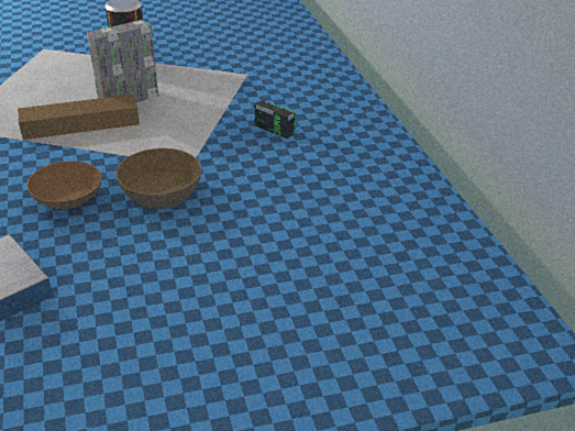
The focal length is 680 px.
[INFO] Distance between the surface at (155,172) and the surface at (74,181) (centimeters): 12.2
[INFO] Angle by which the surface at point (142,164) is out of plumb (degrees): 25
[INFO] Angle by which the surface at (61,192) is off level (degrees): 0
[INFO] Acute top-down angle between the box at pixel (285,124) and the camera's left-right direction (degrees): 36
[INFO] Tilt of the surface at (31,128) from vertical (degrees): 0
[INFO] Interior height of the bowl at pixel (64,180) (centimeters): 2.6
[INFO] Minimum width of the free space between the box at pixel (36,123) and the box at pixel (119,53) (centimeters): 1.2
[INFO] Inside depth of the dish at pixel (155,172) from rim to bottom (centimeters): 3.2
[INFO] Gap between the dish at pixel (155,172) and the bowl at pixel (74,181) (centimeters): 2.1
